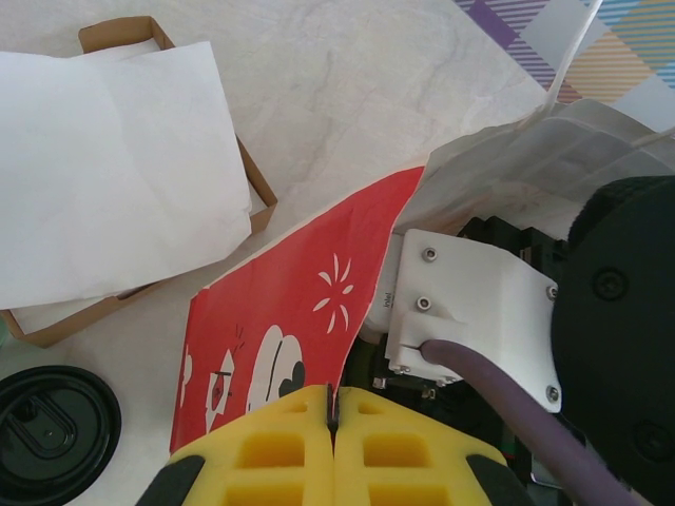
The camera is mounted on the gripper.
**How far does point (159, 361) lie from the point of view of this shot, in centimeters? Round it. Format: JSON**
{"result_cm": 33}

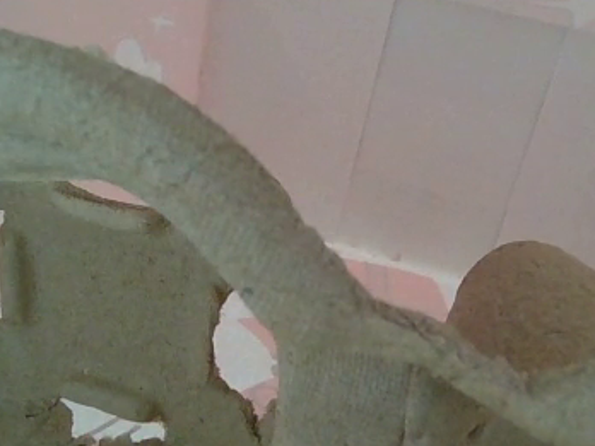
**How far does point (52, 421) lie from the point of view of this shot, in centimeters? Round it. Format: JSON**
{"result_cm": 13}

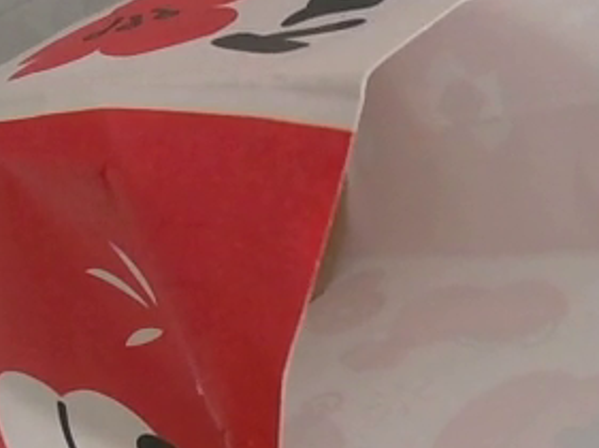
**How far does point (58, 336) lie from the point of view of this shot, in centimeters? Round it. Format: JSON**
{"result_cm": 11}

